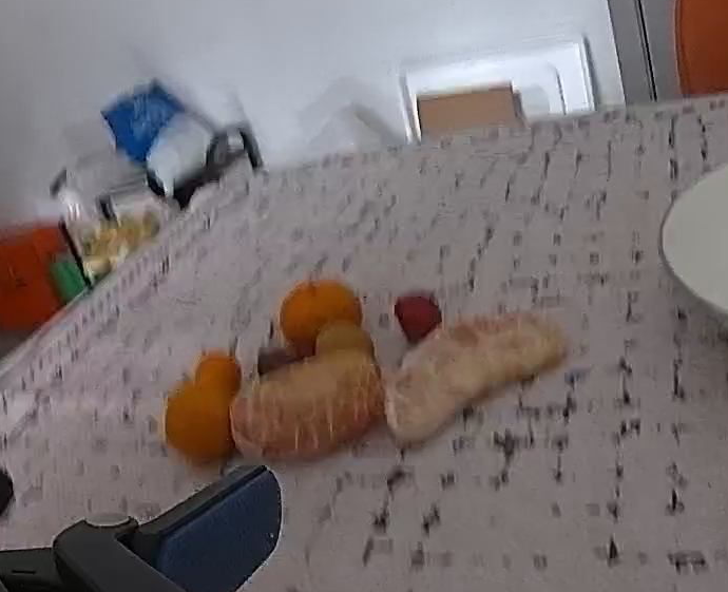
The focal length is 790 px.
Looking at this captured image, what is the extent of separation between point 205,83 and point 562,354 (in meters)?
1.96

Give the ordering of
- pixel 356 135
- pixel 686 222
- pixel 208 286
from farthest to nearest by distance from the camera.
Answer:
pixel 356 135, pixel 208 286, pixel 686 222

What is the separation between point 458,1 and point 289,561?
1.71 metres

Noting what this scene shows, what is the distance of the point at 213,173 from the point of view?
6.723ft

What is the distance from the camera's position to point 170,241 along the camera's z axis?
2.167 feet

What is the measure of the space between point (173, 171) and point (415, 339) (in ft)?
5.75

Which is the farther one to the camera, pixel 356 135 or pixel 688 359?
pixel 356 135

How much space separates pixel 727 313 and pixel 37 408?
39.4cm

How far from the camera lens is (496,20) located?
1.78 m

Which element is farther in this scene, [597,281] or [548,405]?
[597,281]

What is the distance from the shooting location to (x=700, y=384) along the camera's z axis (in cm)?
29.4

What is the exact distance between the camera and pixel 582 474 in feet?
0.91

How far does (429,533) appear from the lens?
27.7 centimetres

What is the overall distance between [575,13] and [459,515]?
165.9 centimetres

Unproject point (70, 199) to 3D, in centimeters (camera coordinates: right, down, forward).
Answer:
(-86.2, -26.8, 217.1)

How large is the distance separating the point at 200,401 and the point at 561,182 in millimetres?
283

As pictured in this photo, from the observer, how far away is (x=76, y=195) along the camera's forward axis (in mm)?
2165

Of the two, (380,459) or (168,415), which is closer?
(380,459)

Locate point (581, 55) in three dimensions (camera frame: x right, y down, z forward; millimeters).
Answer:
(492, -563, 1726)

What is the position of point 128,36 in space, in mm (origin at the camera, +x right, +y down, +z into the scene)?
(-706, -731, 2132)

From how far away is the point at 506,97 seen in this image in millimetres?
1818

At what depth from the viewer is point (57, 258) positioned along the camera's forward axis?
2.39m

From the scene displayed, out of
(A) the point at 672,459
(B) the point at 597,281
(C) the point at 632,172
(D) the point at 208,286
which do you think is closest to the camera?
(A) the point at 672,459
